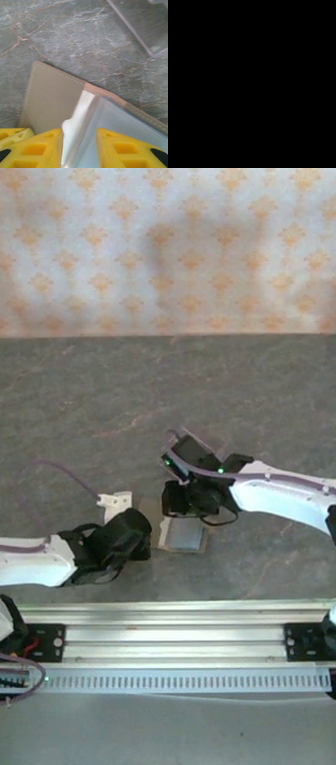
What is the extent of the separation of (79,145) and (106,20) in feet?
0.41

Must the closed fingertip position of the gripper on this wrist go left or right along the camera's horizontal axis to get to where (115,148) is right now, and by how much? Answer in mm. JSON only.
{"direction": "right", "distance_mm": 20}

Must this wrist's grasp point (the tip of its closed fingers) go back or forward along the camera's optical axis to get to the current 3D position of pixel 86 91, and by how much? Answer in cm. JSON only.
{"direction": "forward", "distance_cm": 4.1}

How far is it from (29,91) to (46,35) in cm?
6.6

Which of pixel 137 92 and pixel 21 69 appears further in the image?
pixel 21 69

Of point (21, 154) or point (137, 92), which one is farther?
point (137, 92)

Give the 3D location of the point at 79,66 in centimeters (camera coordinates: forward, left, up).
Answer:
(13.3, 0.5, 1.7)

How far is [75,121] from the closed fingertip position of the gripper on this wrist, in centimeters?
5.0

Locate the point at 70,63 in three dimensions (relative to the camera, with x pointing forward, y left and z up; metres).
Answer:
(0.135, 0.014, 0.020)

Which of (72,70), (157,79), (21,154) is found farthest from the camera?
(72,70)

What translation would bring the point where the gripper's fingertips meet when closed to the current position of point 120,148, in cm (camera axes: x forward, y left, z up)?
(-2.0, -2.2, 0.0)

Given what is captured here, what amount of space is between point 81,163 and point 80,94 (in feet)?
0.25

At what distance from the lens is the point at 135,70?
0.389 ft

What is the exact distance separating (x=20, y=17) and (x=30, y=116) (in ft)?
0.36

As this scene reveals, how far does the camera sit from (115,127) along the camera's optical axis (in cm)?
13.1

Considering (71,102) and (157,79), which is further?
(71,102)

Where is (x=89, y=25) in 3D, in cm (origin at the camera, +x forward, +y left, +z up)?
(12.4, -0.5, 5.3)

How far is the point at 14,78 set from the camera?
0.16 metres

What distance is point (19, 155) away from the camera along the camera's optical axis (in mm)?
60

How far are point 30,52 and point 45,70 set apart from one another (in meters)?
0.03

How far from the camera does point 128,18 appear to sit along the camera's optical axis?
113 mm

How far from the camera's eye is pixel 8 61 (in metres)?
0.16

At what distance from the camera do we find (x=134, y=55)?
11.7cm

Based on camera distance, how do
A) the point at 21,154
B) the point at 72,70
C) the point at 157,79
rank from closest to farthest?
the point at 21,154 → the point at 157,79 → the point at 72,70

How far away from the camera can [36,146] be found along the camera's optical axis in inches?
2.81

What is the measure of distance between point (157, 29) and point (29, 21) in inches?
4.82

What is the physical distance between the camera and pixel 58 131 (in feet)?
0.27
